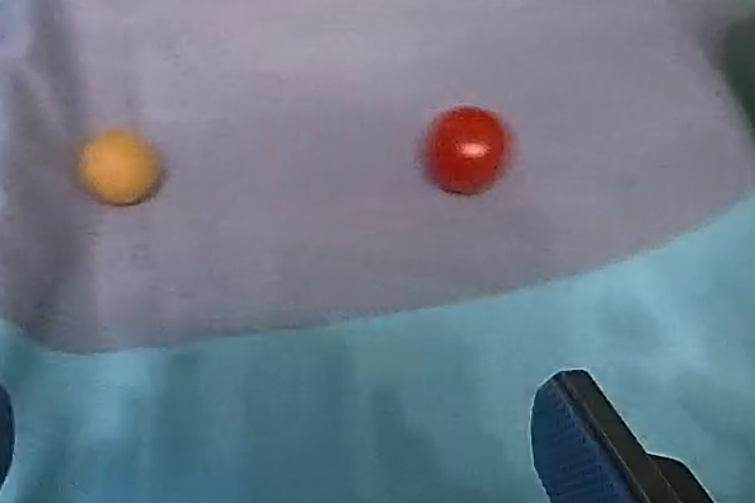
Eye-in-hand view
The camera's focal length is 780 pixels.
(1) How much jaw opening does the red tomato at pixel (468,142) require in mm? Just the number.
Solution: 30
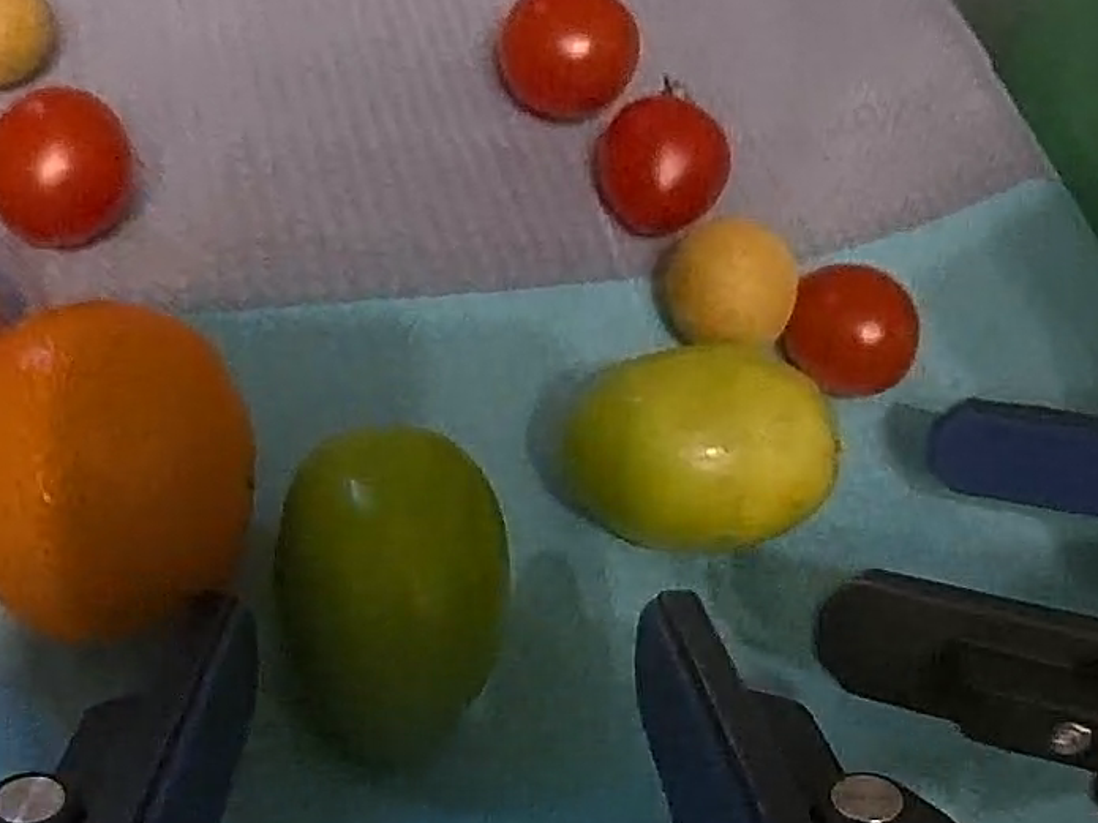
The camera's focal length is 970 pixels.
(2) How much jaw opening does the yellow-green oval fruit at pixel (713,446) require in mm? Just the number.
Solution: 44
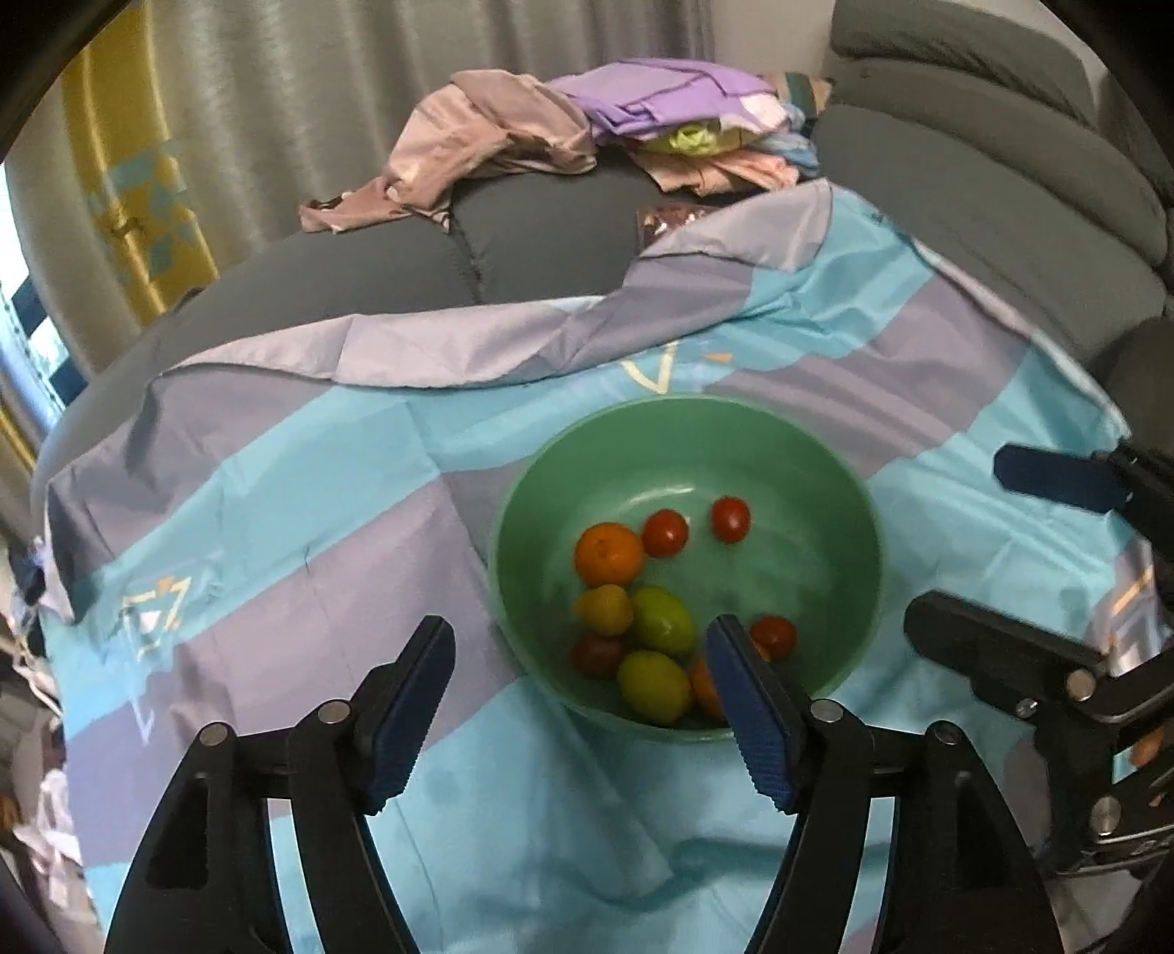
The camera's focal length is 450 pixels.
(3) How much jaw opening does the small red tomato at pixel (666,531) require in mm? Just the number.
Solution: 29
